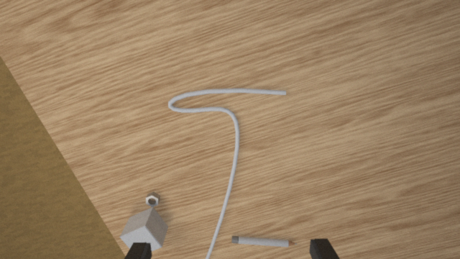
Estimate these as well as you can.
Camera frame vertical offset sign from the gripper's centerline for pixel (139, 68): up
remaining stroke from the jaw tips to the nut at (152, 202) (cm): 24
required lateral move for the marker at (261, 241): right
the nut at (152, 202) lateral side vs the fingertips: left
lateral correction for pixel (448, 147) (cm; positive means right): 32
